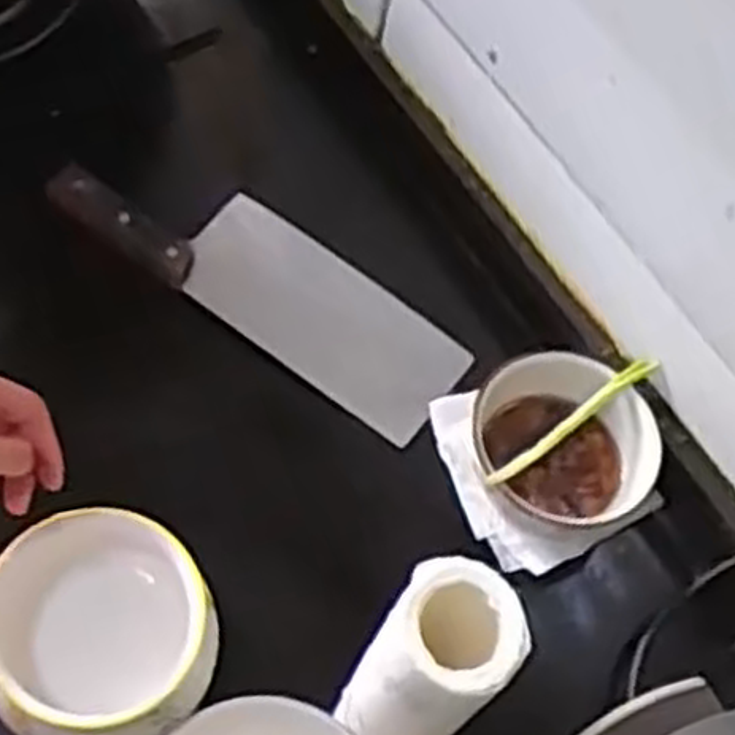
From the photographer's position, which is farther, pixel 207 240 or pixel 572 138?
pixel 207 240

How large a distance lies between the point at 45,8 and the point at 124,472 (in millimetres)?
349

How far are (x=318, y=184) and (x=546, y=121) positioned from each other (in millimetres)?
417

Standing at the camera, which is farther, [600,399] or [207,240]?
[207,240]

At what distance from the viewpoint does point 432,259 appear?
119.8 cm

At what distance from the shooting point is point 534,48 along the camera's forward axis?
2.296ft

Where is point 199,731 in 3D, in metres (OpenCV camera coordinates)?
(-0.089, 0.191, 0.589)

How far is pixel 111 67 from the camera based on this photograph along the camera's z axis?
93.7cm

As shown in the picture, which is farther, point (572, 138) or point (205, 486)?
point (205, 486)

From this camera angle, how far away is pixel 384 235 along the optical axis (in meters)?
1.175

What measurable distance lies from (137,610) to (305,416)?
19.8cm

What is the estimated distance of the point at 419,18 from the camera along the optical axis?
811 mm

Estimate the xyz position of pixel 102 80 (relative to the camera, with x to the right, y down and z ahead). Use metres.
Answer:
(-0.221, -0.238, 0.948)

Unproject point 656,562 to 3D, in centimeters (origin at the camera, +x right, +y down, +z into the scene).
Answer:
(18.4, 12.6, 75.3)

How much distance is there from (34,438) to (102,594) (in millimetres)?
141

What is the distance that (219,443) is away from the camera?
82.2 cm

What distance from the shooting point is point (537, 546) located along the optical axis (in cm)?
73.6

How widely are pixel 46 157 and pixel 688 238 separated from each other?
0.448 metres

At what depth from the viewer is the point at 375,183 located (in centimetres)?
110.7

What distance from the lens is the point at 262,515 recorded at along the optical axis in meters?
0.835

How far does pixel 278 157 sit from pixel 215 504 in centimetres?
37.4
